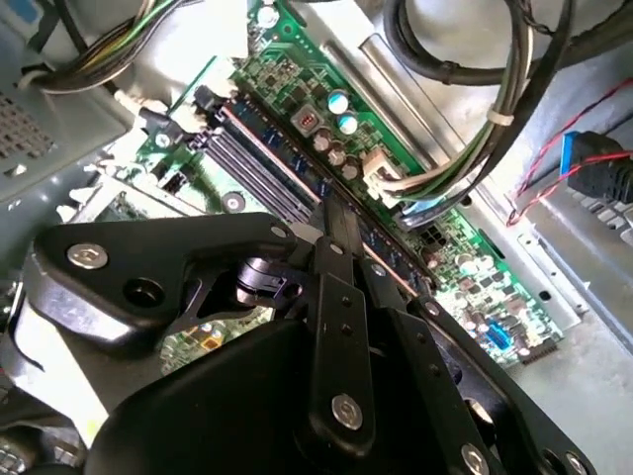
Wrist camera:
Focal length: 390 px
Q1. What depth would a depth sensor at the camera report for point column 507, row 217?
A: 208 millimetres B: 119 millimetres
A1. A: 208 millimetres

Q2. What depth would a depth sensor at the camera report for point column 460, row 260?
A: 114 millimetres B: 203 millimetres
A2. B: 203 millimetres

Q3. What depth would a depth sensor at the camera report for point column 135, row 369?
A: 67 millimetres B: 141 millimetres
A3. A: 67 millimetres

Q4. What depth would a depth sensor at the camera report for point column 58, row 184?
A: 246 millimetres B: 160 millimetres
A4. B: 160 millimetres

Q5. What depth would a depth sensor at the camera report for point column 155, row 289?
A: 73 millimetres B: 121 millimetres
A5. A: 73 millimetres

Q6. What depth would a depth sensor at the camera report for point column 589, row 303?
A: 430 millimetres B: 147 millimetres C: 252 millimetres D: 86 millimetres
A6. B: 147 millimetres

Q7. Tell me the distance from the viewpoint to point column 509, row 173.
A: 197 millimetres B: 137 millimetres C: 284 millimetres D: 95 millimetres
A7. A: 197 millimetres

